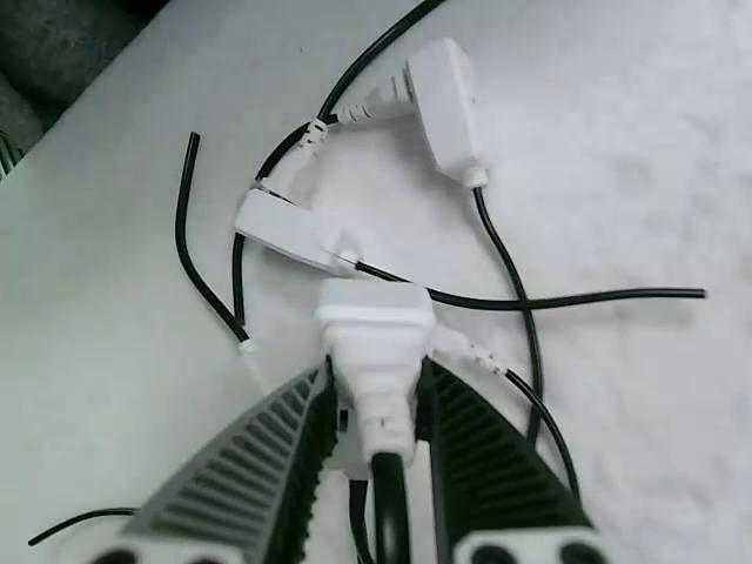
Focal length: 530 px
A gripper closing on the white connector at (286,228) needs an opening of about 2.2 centimeters.
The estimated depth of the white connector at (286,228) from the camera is 23.8 centimeters.
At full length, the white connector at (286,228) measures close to 6.1 centimeters.
